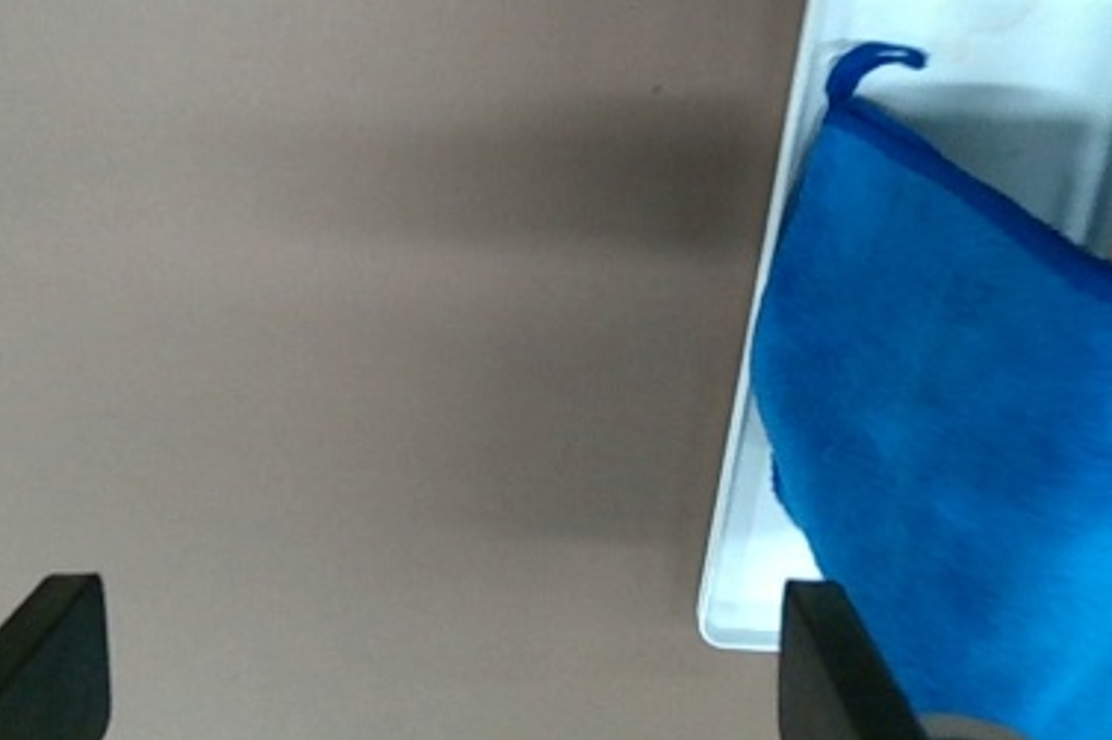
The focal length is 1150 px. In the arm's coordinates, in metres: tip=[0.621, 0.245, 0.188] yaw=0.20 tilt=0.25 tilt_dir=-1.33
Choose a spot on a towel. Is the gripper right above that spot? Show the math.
Towel: at (1027, 428)
Going straight down, the gripper lands at: (473, 215)
Offset right in the image ≈ 0.119 m
Offset up in the image ≈ -0.010 m
Image right, in the arm's axes = (cos(yaw), sin(yaw)) = (cos(0.20), sin(0.20)) = (0.980, 0.199)
Image up, in the arm's axes = (-sin(yaw), cos(yaw)) = (-0.199, 0.980)
Move = offset right * image right + offset up * image up = 0.119 * (0.980, 0.199) + (-0.010) * (-0.199, 0.980) = (0.119, 0.014) m
New position = tip + move = (0.621, 0.245) + (0.119, 0.014) = (0.740, 0.259) m
Distance to move = sqrt(0.119^2 + 0.014^2) = 0.120 m
Lined up (within 0.02 m)? 0.120 >= 0.02, so no
